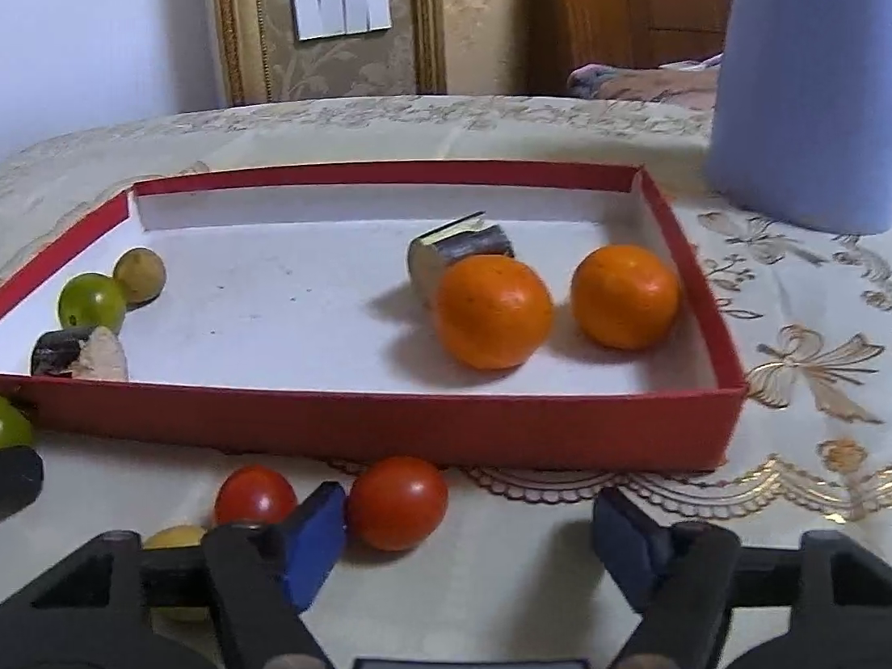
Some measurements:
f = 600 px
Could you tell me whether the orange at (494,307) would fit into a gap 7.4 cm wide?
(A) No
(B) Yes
(B) Yes
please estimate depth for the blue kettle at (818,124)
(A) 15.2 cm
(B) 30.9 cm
(B) 30.9 cm
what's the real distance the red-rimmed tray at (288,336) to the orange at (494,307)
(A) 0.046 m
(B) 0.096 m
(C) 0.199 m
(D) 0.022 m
(B) 0.096 m
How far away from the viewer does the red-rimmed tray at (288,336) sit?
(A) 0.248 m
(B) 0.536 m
(A) 0.248 m
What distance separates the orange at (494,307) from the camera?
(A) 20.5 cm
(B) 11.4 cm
(A) 20.5 cm
